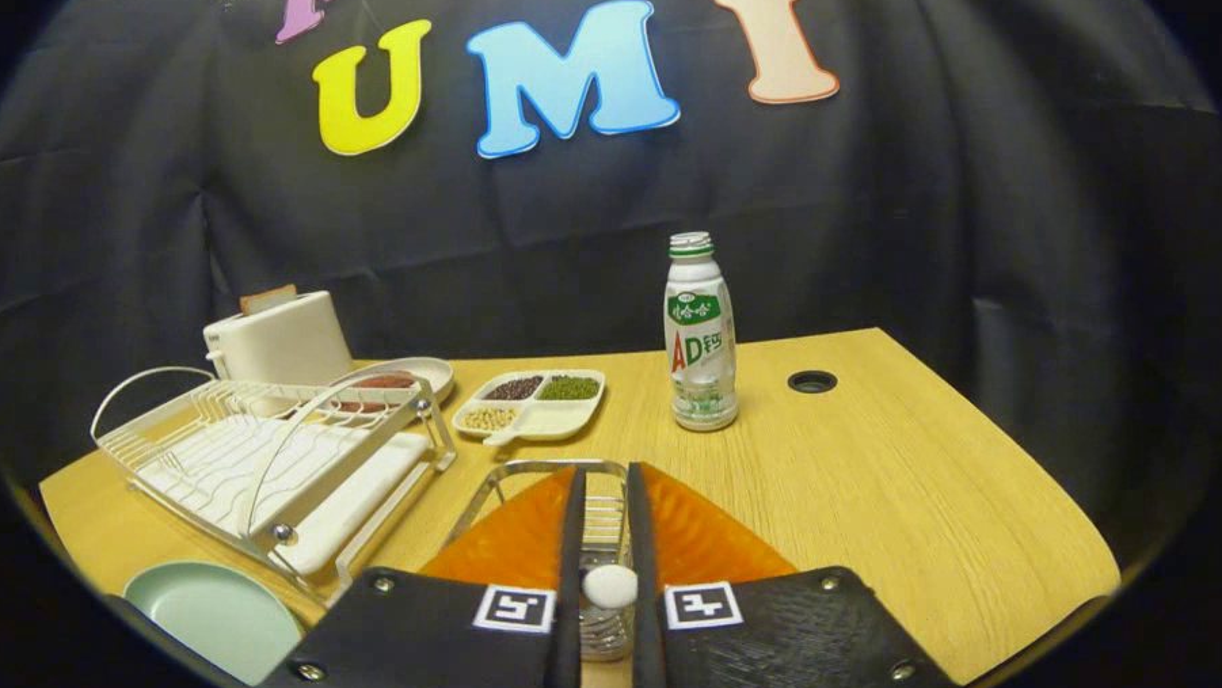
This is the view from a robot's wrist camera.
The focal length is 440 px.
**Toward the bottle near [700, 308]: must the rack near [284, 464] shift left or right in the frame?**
right

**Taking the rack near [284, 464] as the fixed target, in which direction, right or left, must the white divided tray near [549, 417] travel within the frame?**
left

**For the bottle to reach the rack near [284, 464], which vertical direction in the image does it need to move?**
down

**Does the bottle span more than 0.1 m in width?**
no

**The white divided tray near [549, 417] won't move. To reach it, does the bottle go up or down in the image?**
down

